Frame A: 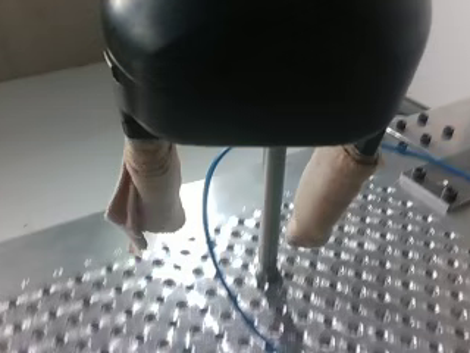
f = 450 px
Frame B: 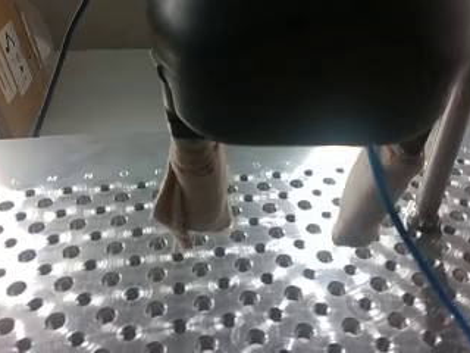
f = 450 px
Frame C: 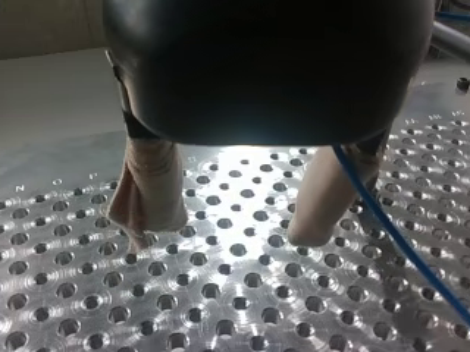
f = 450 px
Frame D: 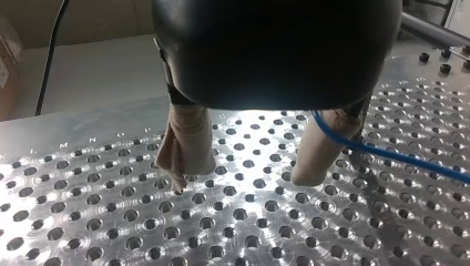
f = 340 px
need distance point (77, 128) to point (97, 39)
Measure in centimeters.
219.9
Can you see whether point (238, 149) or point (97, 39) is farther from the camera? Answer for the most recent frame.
point (97, 39)
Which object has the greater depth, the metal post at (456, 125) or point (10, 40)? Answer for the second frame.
point (10, 40)
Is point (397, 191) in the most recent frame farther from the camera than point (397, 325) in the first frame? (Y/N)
N.
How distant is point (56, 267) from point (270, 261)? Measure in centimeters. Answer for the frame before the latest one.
9.9
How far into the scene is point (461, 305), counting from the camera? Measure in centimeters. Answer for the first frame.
27.0
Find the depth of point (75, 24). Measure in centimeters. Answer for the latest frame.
211.4
